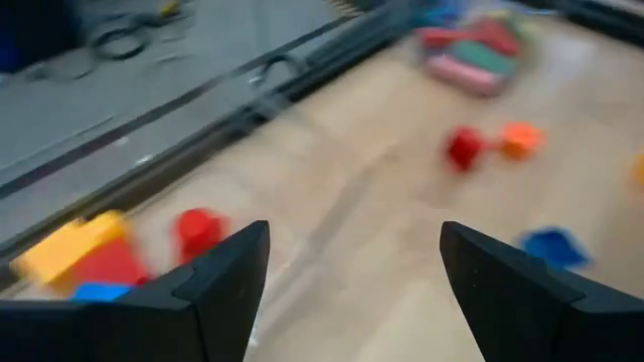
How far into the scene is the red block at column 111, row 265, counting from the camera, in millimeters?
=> approximately 203 mm
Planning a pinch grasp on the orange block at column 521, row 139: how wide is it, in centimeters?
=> approximately 3.5 cm
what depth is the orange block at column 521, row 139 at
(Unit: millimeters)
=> approximately 318 mm
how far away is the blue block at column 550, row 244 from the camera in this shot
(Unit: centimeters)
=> approximately 24.7 cm
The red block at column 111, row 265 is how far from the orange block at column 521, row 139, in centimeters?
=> approximately 36.0 cm
